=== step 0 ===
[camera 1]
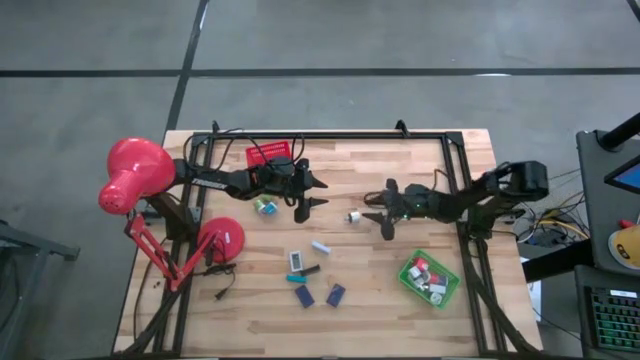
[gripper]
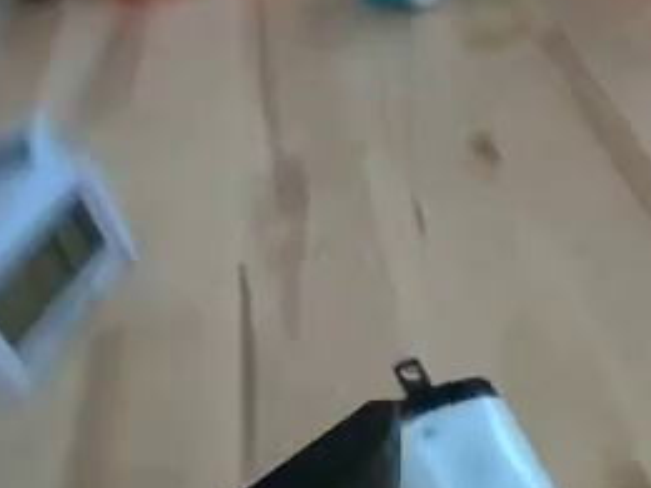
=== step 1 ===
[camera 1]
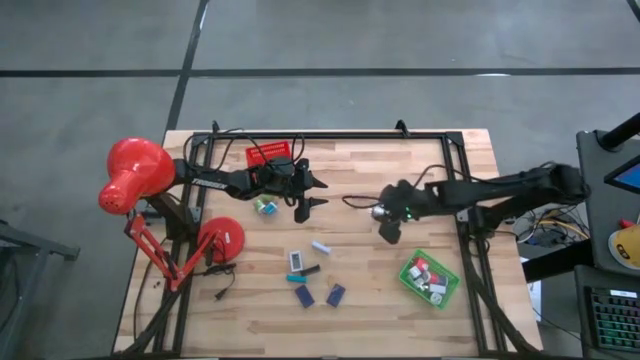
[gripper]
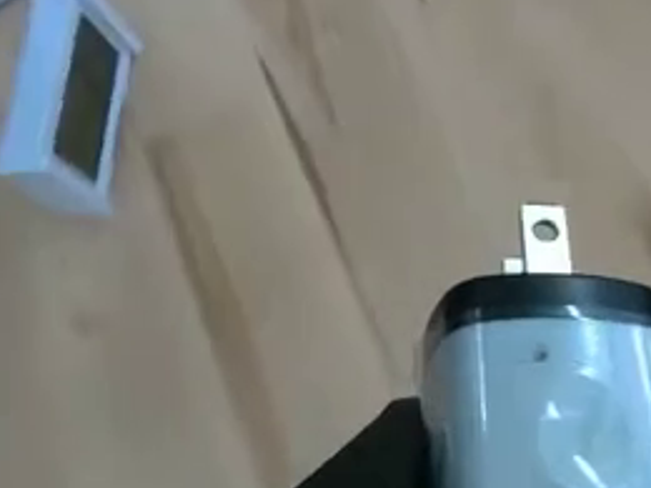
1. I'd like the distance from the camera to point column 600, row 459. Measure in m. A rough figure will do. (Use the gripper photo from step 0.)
Roughly 0.17 meters.
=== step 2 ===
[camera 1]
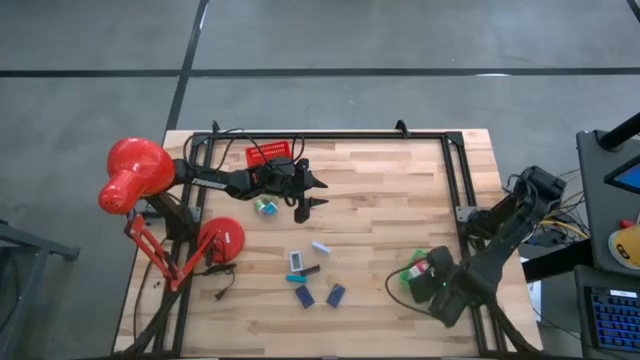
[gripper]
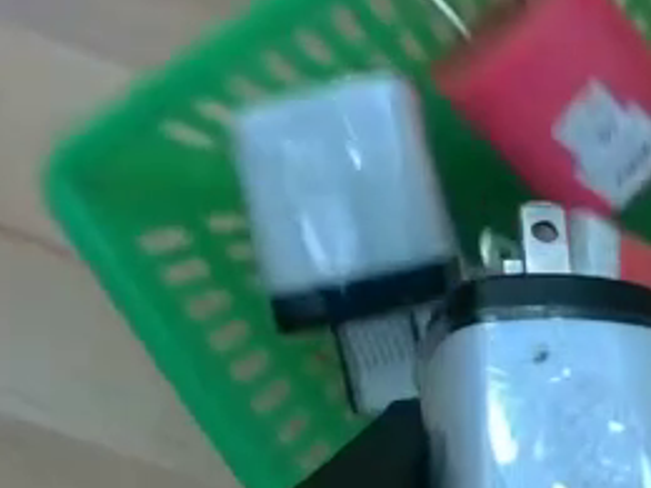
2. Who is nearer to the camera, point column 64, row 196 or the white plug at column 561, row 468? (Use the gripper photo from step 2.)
The white plug at column 561, row 468, by the look of it.
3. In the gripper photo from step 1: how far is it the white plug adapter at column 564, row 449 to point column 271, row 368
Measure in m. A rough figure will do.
Somewhere around 0.16 meters.
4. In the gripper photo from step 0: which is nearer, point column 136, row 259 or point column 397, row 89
Point column 136, row 259 sits closer.
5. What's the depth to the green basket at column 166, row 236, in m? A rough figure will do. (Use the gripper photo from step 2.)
0.15 meters from the camera.
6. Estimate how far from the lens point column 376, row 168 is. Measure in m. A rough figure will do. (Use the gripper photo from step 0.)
That's 0.28 meters.
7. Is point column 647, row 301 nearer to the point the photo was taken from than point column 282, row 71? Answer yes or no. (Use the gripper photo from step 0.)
Yes
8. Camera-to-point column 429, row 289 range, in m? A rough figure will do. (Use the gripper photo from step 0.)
Roughly 0.23 meters from the viewpoint.
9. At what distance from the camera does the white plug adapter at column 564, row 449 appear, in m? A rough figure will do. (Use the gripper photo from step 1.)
Close to 0.08 meters.
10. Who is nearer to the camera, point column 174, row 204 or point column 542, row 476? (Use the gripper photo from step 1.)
Point column 542, row 476 sits closer.
